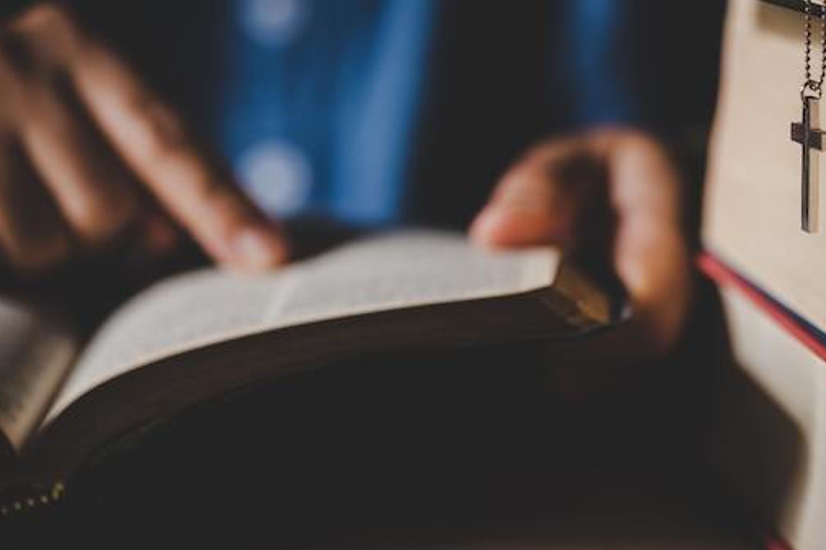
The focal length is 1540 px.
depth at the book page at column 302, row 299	41.3 centimetres.
